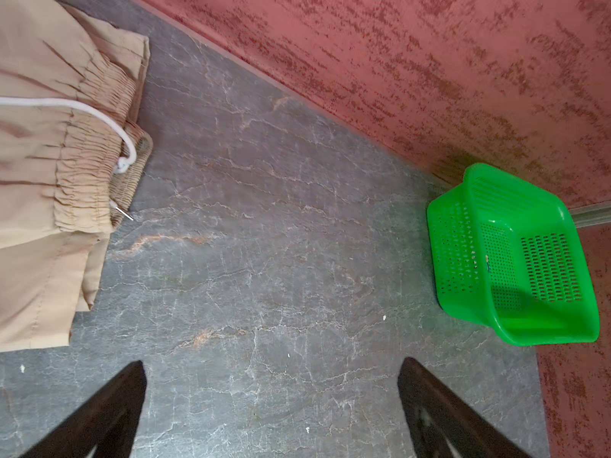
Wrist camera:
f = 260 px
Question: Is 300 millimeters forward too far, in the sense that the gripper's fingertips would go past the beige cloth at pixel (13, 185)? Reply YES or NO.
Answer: YES

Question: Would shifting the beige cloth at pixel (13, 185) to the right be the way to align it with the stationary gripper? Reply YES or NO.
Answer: YES

